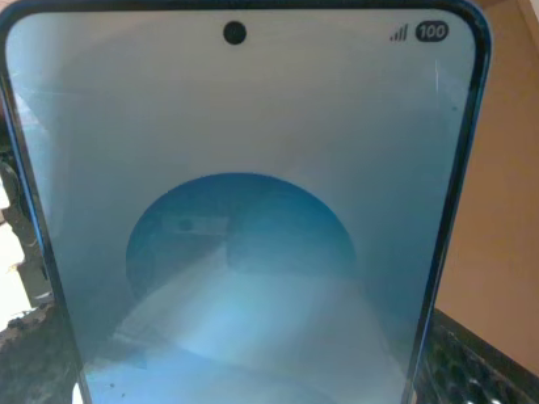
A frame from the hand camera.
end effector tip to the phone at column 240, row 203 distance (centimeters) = 3.6
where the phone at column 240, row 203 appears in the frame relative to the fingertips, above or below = above
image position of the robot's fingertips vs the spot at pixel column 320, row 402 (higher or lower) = higher
